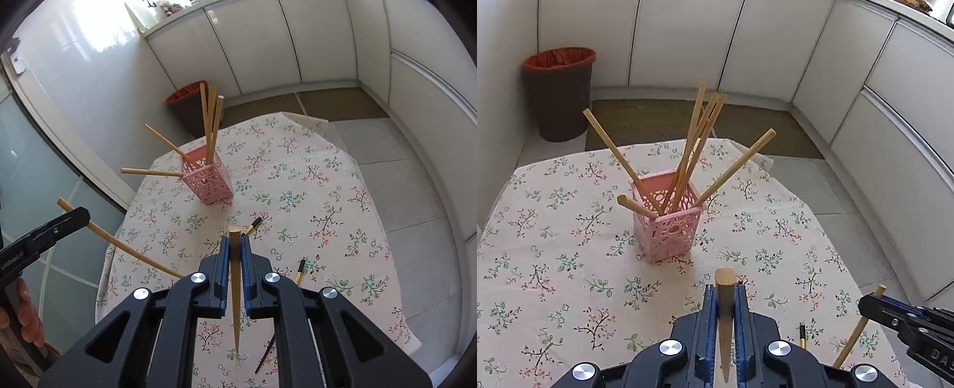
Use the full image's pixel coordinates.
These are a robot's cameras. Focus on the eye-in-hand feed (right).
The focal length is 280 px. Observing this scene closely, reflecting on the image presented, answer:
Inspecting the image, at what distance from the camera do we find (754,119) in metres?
1.280

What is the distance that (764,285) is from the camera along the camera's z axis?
15.28 inches

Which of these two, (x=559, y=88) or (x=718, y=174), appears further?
(x=559, y=88)

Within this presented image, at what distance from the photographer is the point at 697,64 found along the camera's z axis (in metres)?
1.110

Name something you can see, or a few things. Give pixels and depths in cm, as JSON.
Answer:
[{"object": "pink basket", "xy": [668, 229], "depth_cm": 33.7}, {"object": "floral-clothed worktop", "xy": [556, 293], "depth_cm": 30.7}, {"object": "bin", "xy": [560, 94], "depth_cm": 76.8}]

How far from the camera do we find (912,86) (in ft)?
2.230

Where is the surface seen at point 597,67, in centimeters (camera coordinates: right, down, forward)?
(-48.5, -53.3, 99.4)

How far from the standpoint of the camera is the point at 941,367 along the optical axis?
3.51 inches

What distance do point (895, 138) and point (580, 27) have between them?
1.197 metres

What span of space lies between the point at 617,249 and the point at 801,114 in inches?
47.67

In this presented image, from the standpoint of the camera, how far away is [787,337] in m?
0.334

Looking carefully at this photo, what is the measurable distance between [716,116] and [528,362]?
38.6cm

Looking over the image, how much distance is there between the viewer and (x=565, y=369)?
9.50 inches

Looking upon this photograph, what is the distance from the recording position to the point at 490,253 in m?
0.313

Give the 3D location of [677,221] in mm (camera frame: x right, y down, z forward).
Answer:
(-46, 33, 334)

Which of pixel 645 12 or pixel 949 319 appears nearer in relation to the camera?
pixel 949 319

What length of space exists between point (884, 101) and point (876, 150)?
0.179m

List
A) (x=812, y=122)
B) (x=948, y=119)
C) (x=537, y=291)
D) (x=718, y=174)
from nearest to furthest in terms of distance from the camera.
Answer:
(x=537, y=291)
(x=718, y=174)
(x=948, y=119)
(x=812, y=122)
